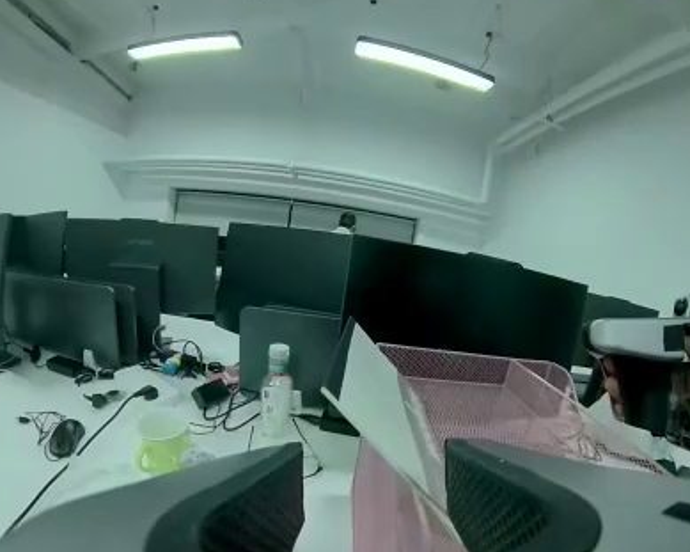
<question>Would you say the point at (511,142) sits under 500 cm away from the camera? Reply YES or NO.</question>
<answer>YES</answer>
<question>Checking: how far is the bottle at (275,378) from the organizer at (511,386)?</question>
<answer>About 43.7 cm apart.</answer>
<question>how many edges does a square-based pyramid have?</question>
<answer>eight edges</answer>
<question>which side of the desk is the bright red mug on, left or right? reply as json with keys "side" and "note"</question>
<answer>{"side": "left", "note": "the mug is yellow-green, not red"}</answer>
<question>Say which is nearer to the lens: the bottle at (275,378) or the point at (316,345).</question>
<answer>The bottle at (275,378), it seems.</answer>
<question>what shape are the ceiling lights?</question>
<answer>they're long, thin bars.</answer>
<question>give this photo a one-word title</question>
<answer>office</answer>
